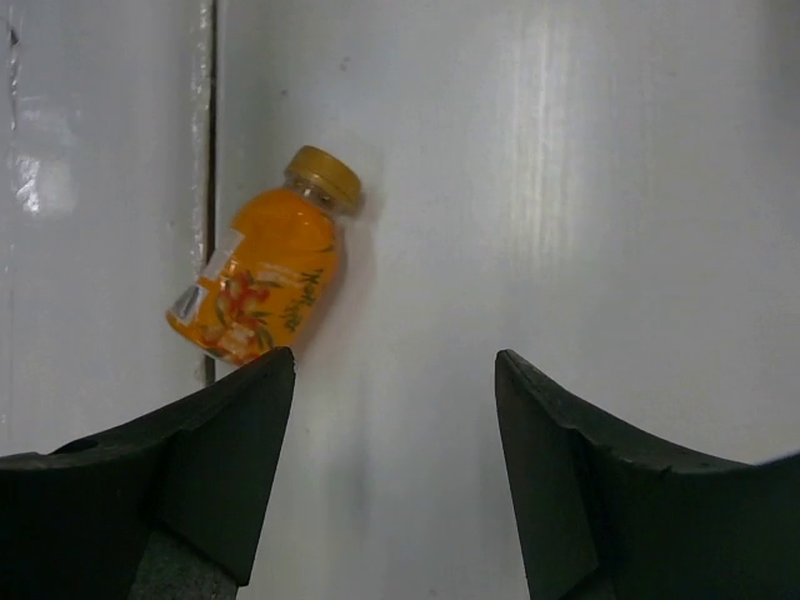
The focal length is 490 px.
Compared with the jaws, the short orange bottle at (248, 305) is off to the left.
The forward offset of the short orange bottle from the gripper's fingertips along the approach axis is 0.07 m.
